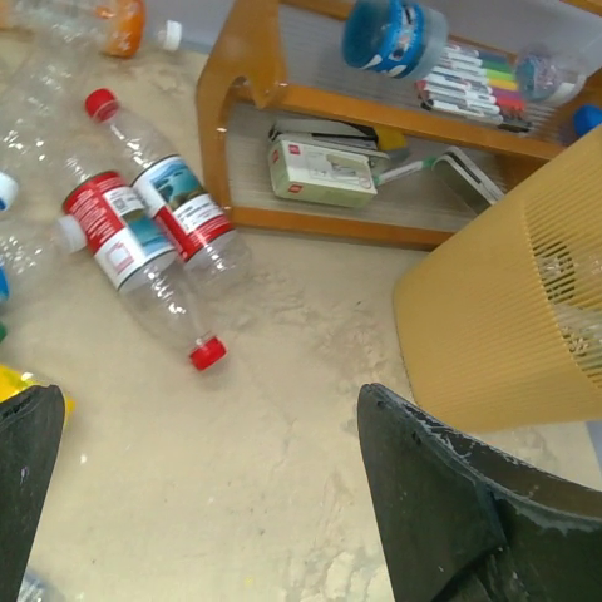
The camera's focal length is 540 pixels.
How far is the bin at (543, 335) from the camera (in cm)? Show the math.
Actual size ≈ 21.7 cm
Opposite edges: (570, 147), (597, 418)
Size in the image = √((597 − 570)² + (418 − 147)²) = 272 px
Depth = focal length × actual size ÷ size in the image = 540 × 21.7 ÷ 272 = 43.1 cm
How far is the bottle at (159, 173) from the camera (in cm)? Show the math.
Actual size ≈ 22.8 cm
Opposite edges: (103, 89), (233, 284)
Size in the image = √((233 − 103)² + (284 − 89)²) = 234 px
Depth = focal length × actual size ÷ size in the image = 540 × 22.8 ÷ 234 = 52.6 cm
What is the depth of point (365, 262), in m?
0.634
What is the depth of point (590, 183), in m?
0.394
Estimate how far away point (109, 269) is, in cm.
46.8
